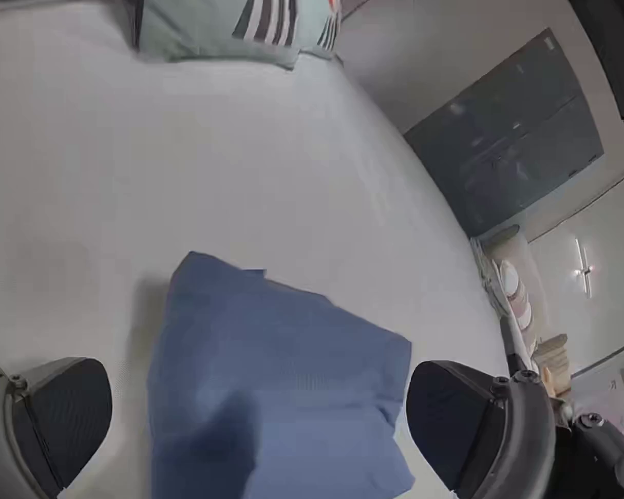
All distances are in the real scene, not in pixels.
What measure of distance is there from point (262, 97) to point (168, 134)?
0.735 feet

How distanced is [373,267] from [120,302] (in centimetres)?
34.7

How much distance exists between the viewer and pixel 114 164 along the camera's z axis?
187 millimetres

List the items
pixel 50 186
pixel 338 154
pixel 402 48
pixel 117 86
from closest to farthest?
pixel 50 186, pixel 117 86, pixel 338 154, pixel 402 48

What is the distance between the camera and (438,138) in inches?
102.16

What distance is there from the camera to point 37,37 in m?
0.145

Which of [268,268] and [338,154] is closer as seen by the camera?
[268,268]

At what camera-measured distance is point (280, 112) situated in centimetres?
43.3

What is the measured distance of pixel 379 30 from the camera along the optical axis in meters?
2.105

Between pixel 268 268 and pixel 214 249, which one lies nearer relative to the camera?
pixel 214 249

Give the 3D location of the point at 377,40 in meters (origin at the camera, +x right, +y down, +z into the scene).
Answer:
(0.669, -1.854, 2.173)

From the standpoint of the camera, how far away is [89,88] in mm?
185

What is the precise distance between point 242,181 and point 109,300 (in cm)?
18.2

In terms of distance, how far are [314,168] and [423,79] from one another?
2.580 metres

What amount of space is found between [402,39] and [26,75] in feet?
9.335

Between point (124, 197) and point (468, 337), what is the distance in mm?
827

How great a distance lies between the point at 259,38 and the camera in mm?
371

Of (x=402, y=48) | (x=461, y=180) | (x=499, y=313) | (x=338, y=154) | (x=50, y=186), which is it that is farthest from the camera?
(x=461, y=180)

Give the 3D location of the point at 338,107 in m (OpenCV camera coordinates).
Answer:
(0.081, -0.375, 0.717)

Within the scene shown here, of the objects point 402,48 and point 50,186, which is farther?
point 402,48

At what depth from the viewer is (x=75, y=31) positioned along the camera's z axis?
183 millimetres

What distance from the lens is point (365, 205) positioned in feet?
1.698

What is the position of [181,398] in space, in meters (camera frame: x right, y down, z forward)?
(-0.061, 0.075, 0.122)
